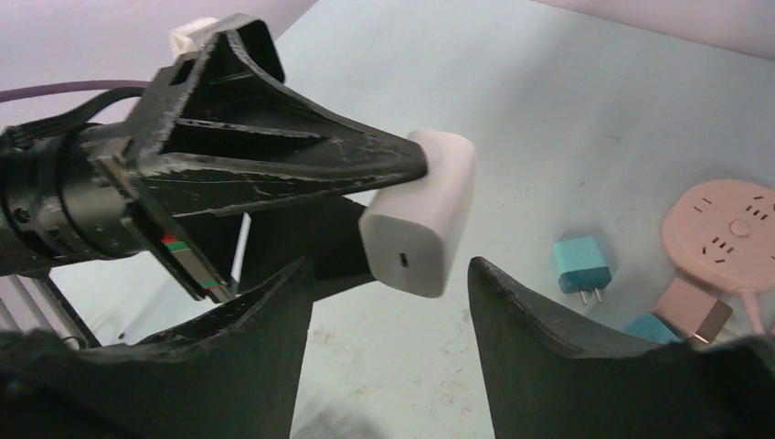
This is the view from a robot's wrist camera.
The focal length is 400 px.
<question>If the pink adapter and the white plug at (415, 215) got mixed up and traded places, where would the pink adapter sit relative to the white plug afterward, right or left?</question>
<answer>Left.</answer>
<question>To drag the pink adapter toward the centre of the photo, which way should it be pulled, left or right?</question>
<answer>Left.</answer>
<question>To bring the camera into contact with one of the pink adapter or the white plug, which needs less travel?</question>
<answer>The white plug.</answer>
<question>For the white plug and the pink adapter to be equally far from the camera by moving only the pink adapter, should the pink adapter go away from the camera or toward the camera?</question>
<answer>Toward the camera.</answer>
